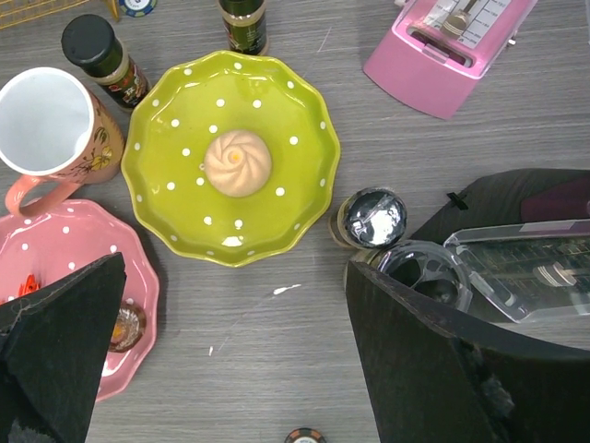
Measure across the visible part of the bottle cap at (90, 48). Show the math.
Actual size ≈ 3.9 cm
Edge pixels: (75, 64), (112, 27)
Size in the image = √((112 − 75)² + (64 − 27)²) = 52 px
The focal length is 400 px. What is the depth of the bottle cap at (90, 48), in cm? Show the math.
Depth = focal length × actual size / size in the image = 400 × 3.9 / 52 = 30.0 cm
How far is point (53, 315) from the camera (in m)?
0.095
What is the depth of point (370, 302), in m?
0.123
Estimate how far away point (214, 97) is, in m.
0.378
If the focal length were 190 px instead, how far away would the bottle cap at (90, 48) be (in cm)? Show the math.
Depth = focal length × actual size / size in the image = 190 × 3.9 / 52 = 14.2 cm
